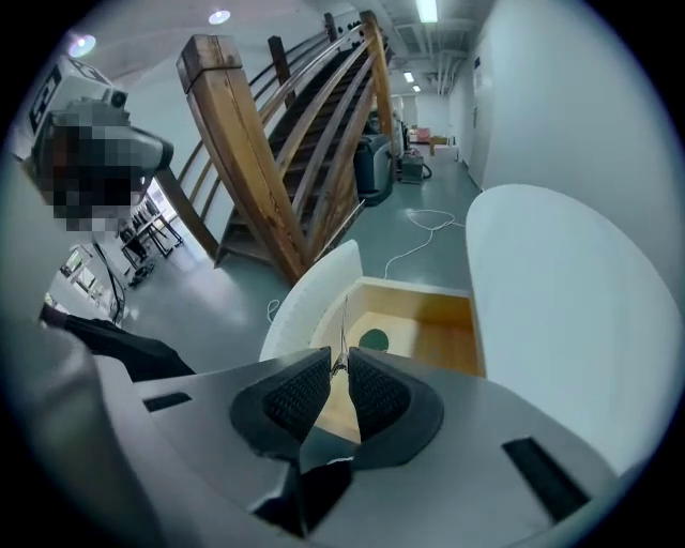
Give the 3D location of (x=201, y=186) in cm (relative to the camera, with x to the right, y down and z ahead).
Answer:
(-145.3, -86.4, 124.4)

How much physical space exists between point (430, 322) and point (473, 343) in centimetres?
9.7

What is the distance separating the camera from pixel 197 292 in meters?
1.331

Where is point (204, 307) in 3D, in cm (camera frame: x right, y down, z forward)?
(-123.6, 33.8, 117.9)

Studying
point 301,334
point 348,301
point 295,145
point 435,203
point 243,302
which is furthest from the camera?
point 435,203

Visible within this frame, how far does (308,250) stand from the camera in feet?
2.679

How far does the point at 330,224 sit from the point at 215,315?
1199 mm

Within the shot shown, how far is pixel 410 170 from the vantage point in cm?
190.8

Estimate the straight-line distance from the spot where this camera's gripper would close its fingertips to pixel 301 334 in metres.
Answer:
0.103

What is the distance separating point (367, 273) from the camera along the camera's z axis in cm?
110.5

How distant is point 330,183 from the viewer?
1.092 meters

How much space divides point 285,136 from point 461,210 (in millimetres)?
2262

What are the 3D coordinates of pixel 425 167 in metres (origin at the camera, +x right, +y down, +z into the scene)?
(1.344, -1.662, 2.187)

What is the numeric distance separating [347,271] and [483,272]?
0.183 metres

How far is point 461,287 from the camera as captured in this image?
871 mm

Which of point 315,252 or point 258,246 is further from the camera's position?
point 258,246

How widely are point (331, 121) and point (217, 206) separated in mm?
1473

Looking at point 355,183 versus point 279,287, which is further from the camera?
point 355,183

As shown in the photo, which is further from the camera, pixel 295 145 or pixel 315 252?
pixel 315 252

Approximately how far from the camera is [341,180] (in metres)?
1.210

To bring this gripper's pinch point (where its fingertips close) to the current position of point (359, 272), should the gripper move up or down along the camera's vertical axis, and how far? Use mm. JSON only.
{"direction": "up", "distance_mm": 49}

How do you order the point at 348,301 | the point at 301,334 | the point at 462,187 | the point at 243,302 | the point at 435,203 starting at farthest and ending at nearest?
the point at 462,187, the point at 435,203, the point at 243,302, the point at 348,301, the point at 301,334

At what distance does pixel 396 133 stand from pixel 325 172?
1.622 m

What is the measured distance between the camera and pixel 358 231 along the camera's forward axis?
1.461 m

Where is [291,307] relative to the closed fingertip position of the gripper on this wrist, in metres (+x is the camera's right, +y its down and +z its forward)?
(-0.053, -0.009, 0.077)

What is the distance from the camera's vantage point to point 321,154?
79.1cm

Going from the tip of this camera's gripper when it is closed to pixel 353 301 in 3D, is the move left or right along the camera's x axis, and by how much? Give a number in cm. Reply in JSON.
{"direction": "right", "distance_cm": 2.7}
